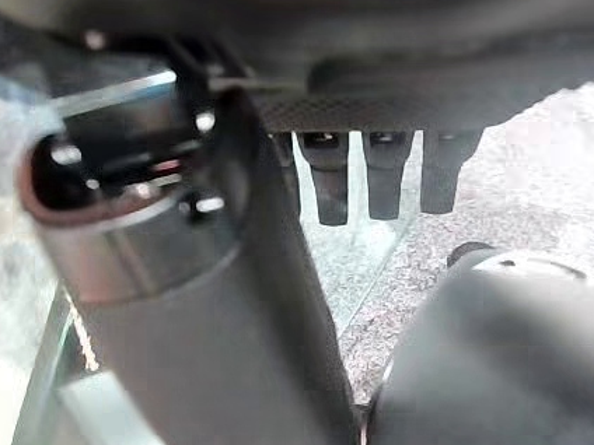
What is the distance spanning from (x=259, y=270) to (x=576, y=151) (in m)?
0.588

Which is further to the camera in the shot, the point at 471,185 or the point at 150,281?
the point at 471,185

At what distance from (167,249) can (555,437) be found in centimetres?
8.6

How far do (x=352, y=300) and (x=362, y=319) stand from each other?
0.053 meters

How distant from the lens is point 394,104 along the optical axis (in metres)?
0.071

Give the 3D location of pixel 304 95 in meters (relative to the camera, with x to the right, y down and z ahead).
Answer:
(0.001, -0.021, 0.071)

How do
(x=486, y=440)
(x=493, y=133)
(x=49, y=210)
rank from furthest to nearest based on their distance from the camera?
(x=493, y=133)
(x=486, y=440)
(x=49, y=210)

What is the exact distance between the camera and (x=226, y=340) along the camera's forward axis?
71 millimetres

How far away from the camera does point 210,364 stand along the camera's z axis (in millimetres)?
73

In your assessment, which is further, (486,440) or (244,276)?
(486,440)

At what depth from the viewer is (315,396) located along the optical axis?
0.278ft

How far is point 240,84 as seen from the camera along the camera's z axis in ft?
0.211

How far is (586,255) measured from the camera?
19.93 inches

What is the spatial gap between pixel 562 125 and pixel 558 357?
0.537 meters

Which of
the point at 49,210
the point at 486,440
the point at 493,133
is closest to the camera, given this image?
the point at 49,210

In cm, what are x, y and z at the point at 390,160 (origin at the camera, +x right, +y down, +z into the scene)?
(3.0, -2.0, 13.6)

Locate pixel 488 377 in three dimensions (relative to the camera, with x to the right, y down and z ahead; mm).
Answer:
(49, 40, 104)

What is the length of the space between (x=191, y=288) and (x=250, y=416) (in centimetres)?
3.2

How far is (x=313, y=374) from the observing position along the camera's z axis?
0.083 metres

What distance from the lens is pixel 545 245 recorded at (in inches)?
20.66

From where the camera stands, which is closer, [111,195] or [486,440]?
[111,195]

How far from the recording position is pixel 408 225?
570 mm

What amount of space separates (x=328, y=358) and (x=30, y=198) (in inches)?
2.29
